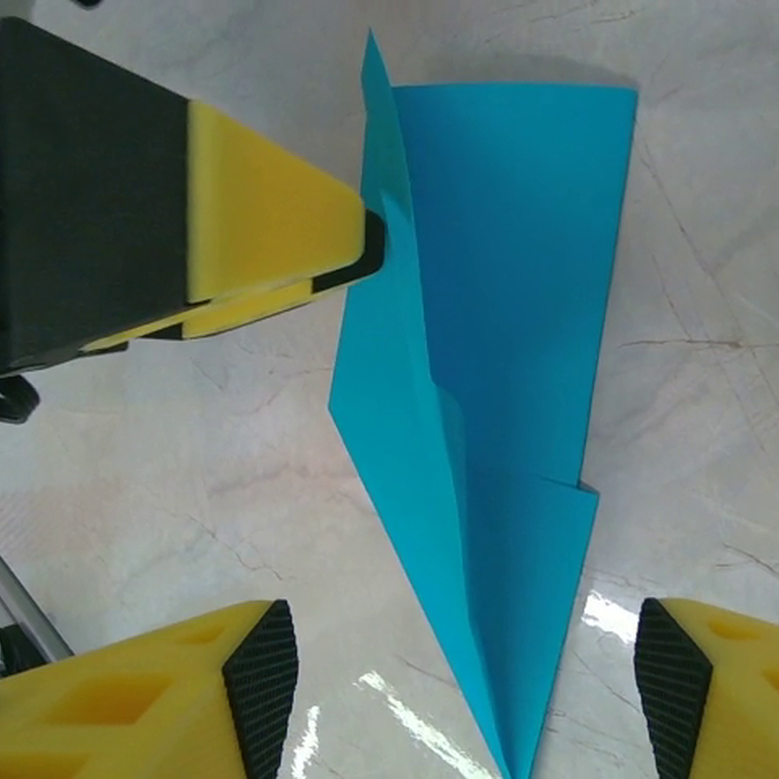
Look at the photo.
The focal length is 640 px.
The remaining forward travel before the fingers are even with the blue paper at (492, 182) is 11 centimeters.
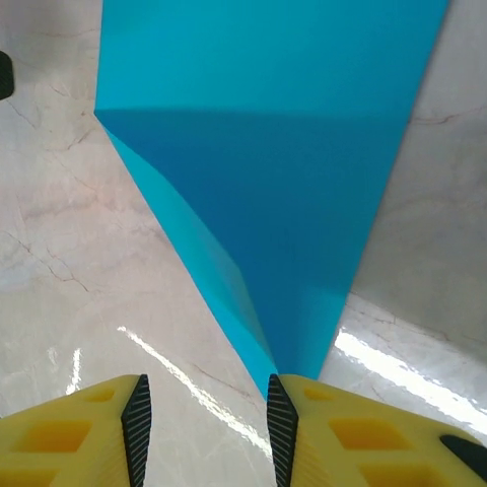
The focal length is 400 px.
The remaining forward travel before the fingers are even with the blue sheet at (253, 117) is 6 centimeters.
